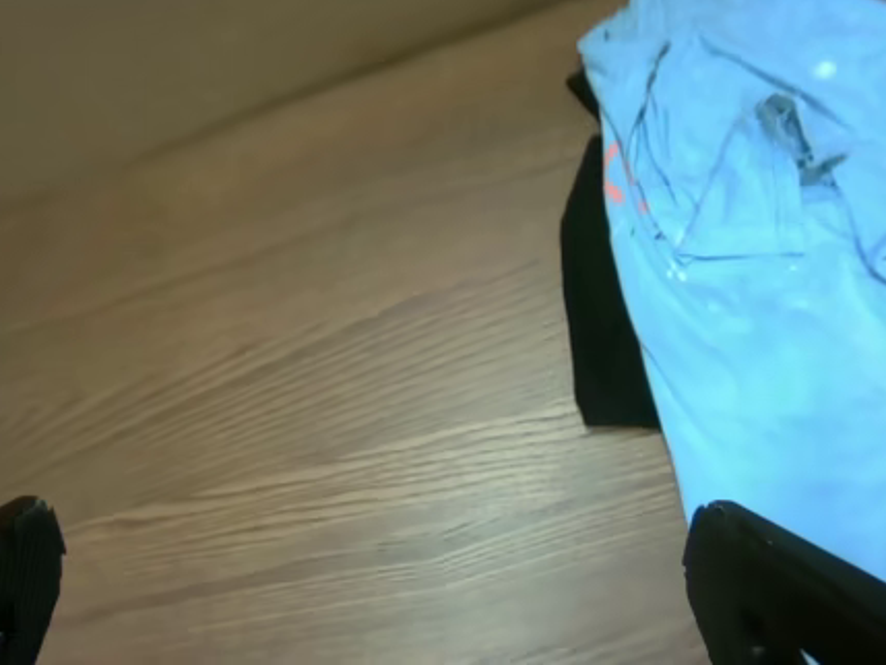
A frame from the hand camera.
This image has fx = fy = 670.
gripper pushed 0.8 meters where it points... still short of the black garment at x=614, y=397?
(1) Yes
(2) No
(2) No
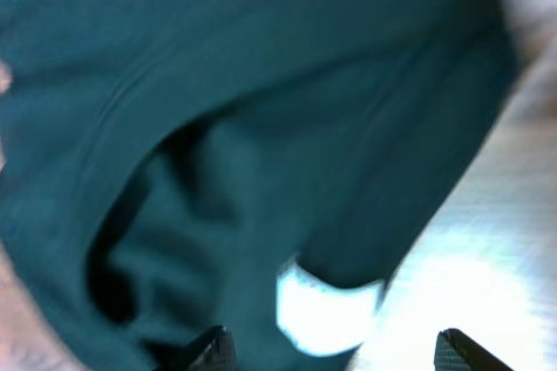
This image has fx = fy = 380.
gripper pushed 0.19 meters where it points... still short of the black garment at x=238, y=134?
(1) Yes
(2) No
(2) No
